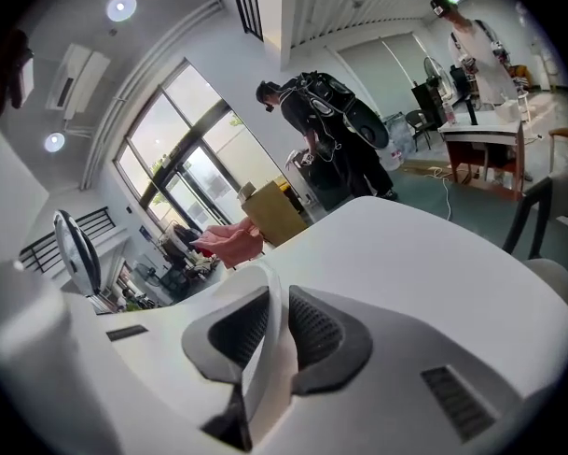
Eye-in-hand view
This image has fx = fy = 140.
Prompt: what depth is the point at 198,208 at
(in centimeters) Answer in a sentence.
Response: The depth of the point at 198,208 is 299.6 cm.

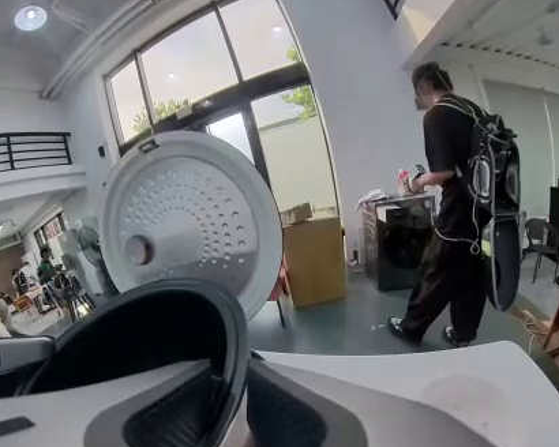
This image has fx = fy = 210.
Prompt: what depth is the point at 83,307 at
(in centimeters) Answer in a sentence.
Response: The depth of the point at 83,307 is 229.7 cm.

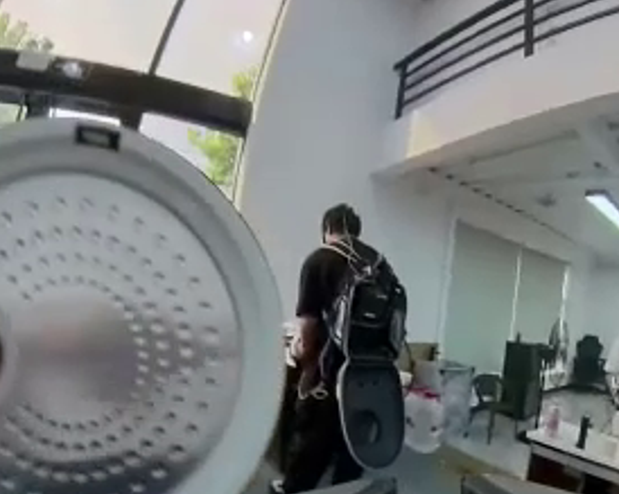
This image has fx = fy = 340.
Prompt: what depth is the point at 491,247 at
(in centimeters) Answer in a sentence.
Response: The depth of the point at 491,247 is 403.4 cm.

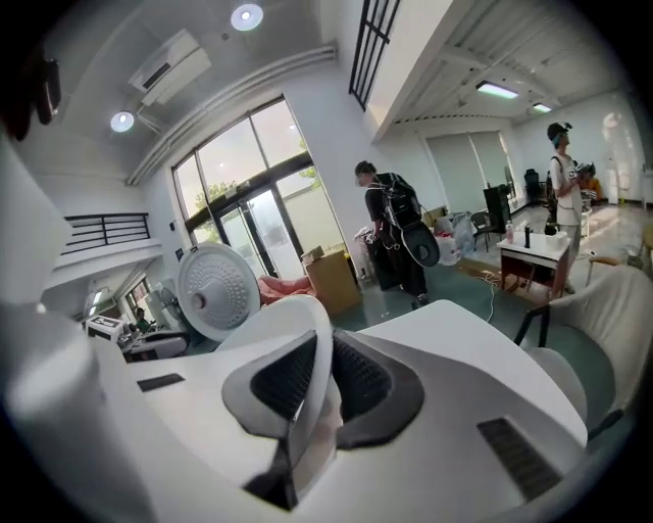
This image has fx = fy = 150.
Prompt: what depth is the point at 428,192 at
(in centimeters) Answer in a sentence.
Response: The depth of the point at 428,192 is 266.8 cm.

